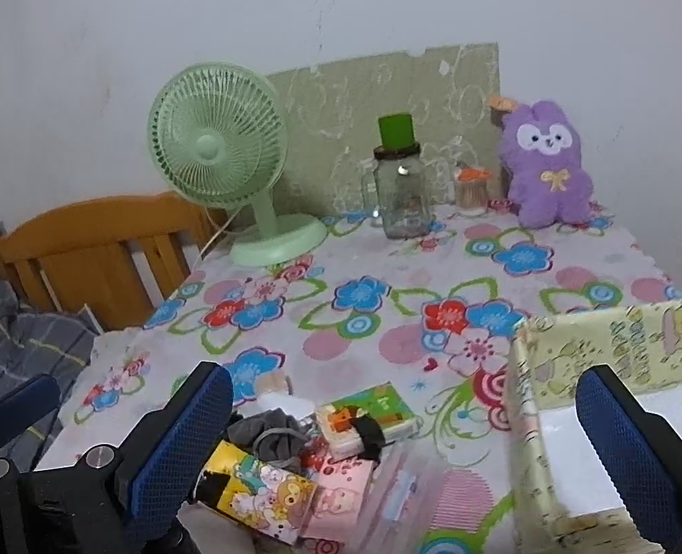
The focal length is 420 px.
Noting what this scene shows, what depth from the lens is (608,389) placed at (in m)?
0.087

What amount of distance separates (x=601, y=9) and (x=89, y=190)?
1157 millimetres

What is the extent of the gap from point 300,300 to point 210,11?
56.4cm

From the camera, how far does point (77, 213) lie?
0.892 metres

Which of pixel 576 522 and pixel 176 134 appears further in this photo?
pixel 176 134

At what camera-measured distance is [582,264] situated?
473mm

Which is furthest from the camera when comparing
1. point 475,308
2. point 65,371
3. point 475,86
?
point 65,371

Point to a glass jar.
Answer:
[404,184]

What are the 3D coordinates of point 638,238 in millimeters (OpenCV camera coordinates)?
(600, -71, 699)

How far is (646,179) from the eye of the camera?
25.12 inches

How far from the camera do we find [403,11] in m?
0.599

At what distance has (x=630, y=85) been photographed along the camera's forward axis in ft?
1.848

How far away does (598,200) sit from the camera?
0.683 meters

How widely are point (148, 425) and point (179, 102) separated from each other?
1.771ft

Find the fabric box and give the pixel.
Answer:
(674, 416)

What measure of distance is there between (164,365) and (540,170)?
590mm

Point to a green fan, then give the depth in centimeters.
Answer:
(224, 164), 55.2 centimeters

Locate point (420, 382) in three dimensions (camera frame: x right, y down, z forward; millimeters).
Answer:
(71, 98, 375)

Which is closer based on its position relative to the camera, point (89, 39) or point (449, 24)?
point (449, 24)

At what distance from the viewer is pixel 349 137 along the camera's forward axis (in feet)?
2.395
